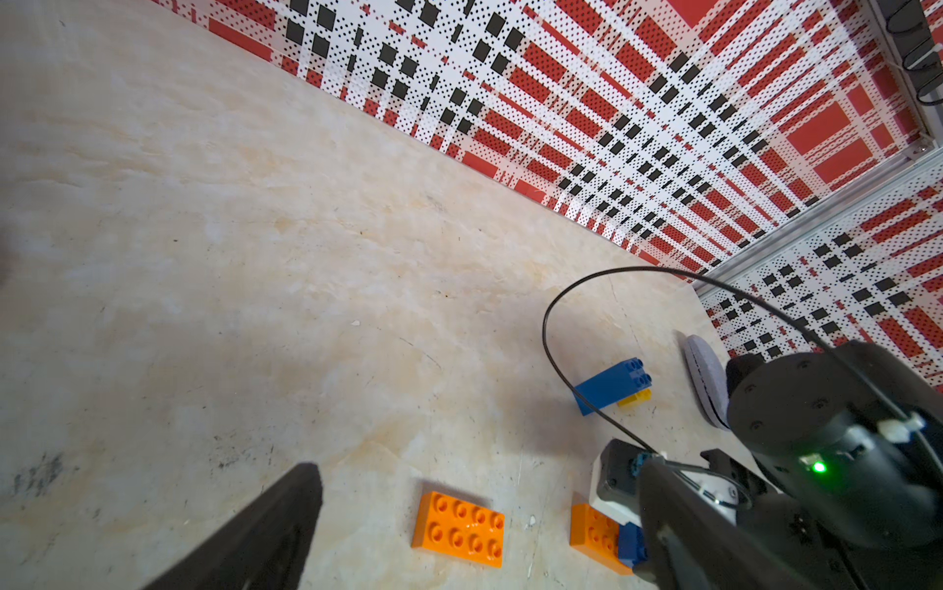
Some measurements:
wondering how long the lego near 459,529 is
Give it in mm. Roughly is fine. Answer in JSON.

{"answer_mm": 66}

